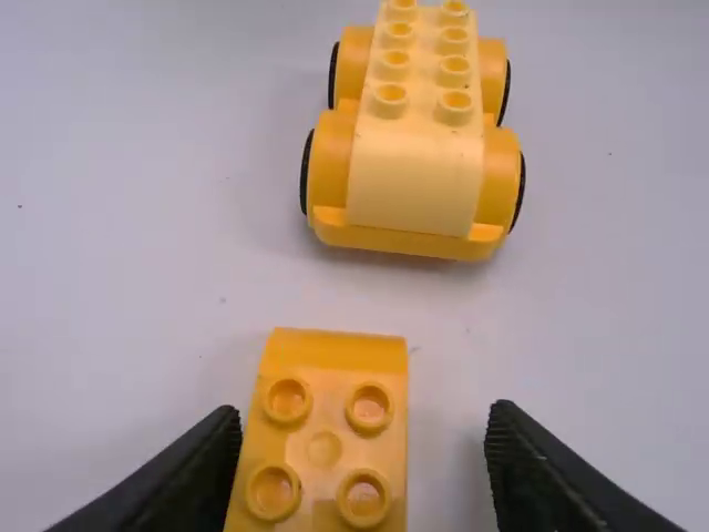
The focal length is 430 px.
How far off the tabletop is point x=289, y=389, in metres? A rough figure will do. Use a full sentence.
Relative to the tabletop, the height of point x=289, y=389 is 0.02 m.
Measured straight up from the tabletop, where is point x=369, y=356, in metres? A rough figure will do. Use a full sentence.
Relative to the tabletop, the height of point x=369, y=356 is 0.02 m.
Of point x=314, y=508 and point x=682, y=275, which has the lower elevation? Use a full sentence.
Of point x=314, y=508 and point x=682, y=275, point x=682, y=275 is lower.
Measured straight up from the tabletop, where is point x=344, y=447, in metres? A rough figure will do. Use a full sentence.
Point x=344, y=447 is 0.02 m above the tabletop.
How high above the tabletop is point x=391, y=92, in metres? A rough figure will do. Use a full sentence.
Point x=391, y=92 is 0.04 m above the tabletop.
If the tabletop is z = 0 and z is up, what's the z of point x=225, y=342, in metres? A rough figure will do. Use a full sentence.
Point x=225, y=342 is 0.00 m above the tabletop.
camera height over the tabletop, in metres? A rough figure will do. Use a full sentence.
The lens's height over the tabletop is 0.11 m.
